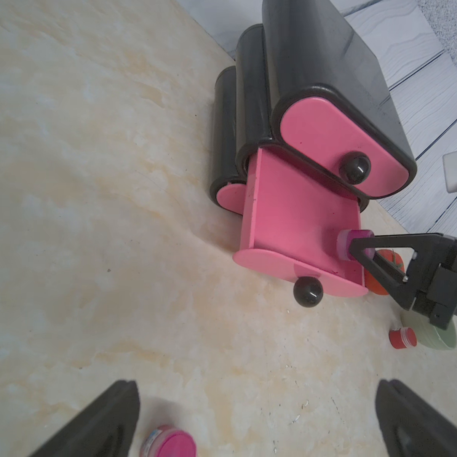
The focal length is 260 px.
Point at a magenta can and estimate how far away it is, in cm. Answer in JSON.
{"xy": [168, 441], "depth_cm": 18.2}
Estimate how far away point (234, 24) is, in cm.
44.6
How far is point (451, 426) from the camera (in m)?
0.067
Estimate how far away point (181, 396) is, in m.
0.225
